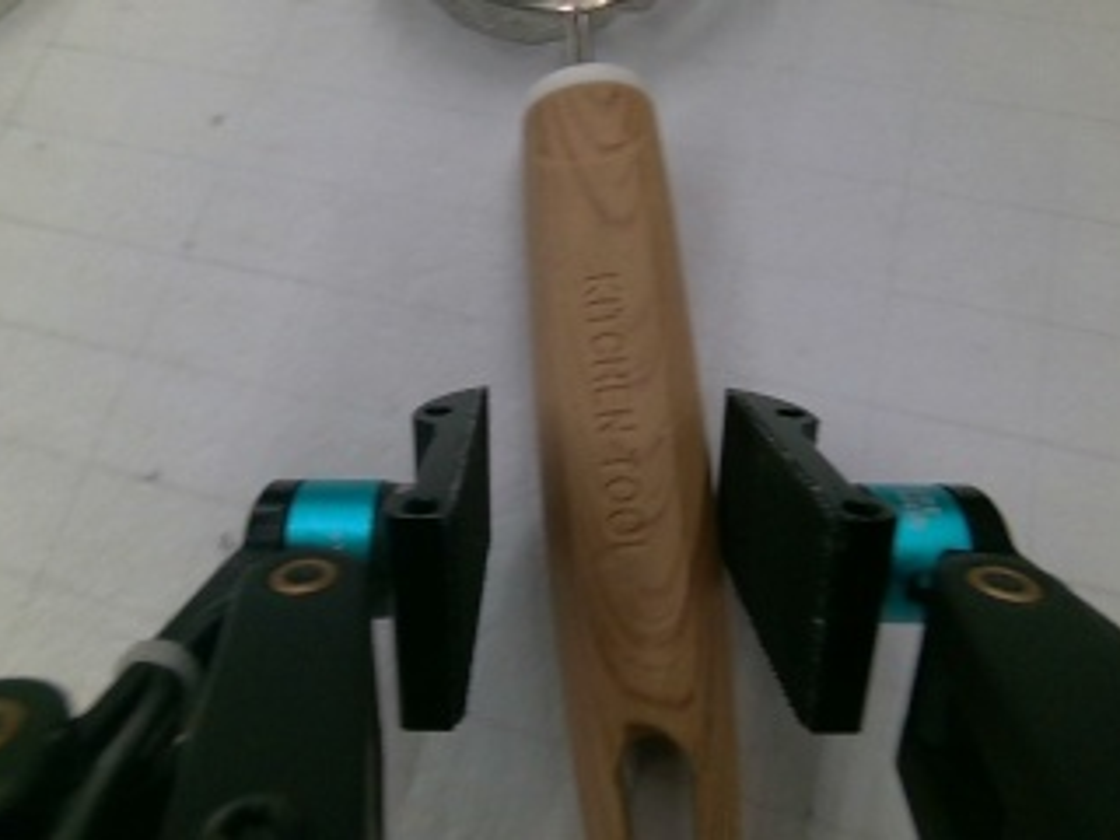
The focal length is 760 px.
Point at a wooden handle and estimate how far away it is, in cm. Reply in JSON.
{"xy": [631, 519], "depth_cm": 8.9}
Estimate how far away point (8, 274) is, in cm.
13.7
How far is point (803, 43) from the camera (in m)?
0.14
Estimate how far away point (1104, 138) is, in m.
0.13
